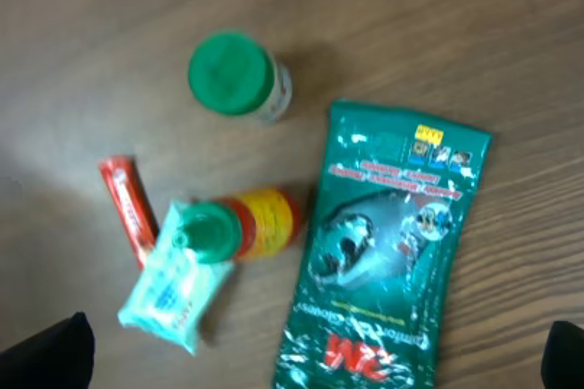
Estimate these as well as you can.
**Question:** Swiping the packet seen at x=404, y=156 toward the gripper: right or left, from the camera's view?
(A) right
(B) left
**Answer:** (B) left

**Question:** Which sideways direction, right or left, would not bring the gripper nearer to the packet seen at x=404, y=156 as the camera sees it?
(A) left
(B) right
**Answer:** (A) left

